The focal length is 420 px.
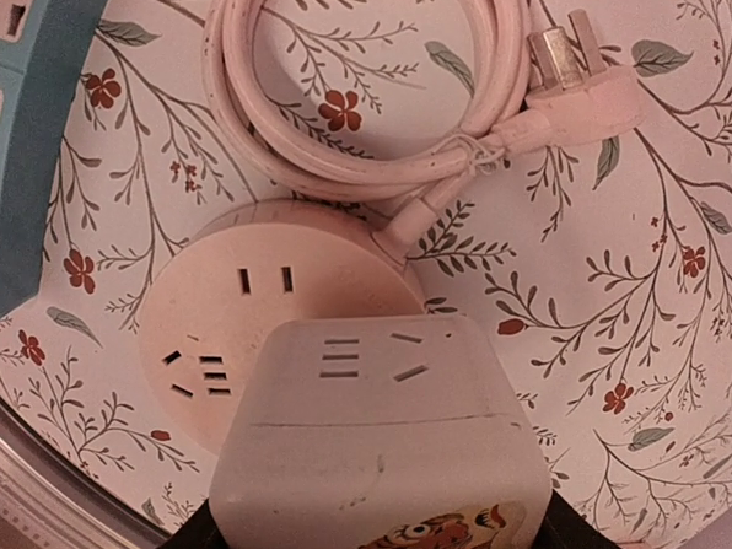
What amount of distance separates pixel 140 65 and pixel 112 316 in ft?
0.328

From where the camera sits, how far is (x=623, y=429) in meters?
0.182

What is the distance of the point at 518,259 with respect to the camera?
0.481ft

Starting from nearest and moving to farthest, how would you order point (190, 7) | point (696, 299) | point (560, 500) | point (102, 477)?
point (560, 500)
point (190, 7)
point (696, 299)
point (102, 477)

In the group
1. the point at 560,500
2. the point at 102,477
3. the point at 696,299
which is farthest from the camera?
the point at 102,477

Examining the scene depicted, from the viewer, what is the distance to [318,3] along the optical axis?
11.3 cm

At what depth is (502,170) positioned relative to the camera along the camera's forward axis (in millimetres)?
134

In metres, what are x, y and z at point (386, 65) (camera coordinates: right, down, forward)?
(0.006, -0.066, 0.122)

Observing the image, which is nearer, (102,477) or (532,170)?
(532,170)

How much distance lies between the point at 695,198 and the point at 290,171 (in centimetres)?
16.3

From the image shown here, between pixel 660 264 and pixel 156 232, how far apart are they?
203 mm

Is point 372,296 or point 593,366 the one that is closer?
point 372,296

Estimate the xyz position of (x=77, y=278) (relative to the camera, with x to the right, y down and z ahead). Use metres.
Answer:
(-0.120, 0.002, 0.147)

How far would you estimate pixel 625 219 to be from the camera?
141mm

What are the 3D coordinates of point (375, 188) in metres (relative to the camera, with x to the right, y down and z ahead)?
(0.003, -0.026, 0.124)

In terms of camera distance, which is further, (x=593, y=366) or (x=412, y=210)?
(x=593, y=366)

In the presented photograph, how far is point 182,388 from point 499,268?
0.395 feet

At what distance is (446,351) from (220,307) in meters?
0.069

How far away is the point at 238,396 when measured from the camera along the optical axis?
132 mm

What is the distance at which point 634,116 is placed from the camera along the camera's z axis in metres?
0.094

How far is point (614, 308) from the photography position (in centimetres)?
15.5

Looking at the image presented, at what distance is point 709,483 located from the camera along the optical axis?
0.706 feet

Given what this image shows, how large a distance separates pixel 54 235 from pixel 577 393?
9.40 inches
